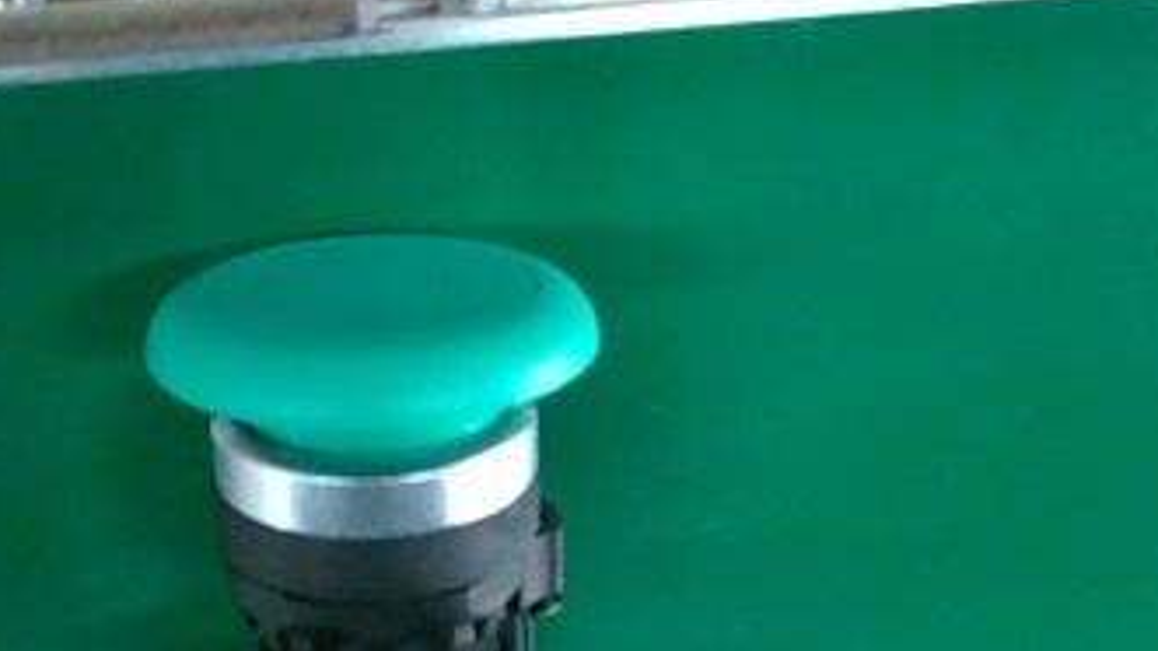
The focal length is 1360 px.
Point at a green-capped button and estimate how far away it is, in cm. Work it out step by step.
Location: (362, 348)
Opposite edges: (148, 353), (596, 353)
Size in pixels = 596 − 148 = 448 px
Physical size ≈ 3.9 cm
Depth = focal length × physical size ÷ size in pixels = 1360 × 3.9 ÷ 448 = 11.8 cm
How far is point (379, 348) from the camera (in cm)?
11.3
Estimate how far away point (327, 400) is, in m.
0.110
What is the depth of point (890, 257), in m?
0.146
